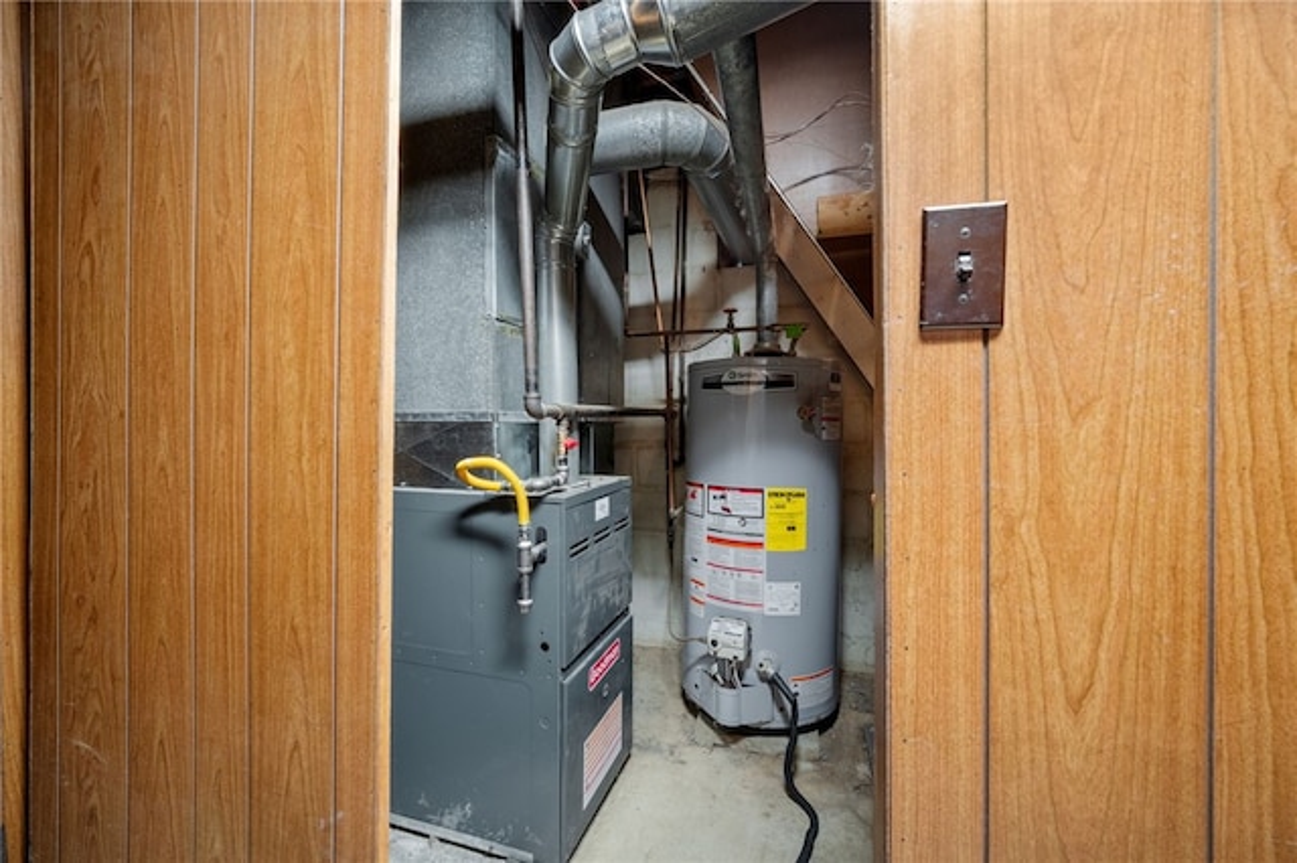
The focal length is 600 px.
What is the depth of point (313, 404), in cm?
82.3
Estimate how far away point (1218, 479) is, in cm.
63.0
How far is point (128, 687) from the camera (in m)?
0.921
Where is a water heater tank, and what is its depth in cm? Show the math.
Pixel: (760, 539)
Edges: (760, 726), (765, 357)
Span in pixels = √((765 − 760)² + (726 − 357)²) = 369 px
True span ≈ 103.4 cm
Depth = focal length × true span ÷ span in pixels = 600 × 103.4 ÷ 369 = 168.1 cm
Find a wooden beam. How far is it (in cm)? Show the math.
Pixel: (823, 286)
Edges: (771, 187), (872, 385)
Span in pixels = √((872 − 771)² + (385 − 187)²) = 222 px
True span ≈ 68.8 cm
Depth = focal length × true span ÷ span in pixels = 600 × 68.8 ÷ 222 = 185.9 cm
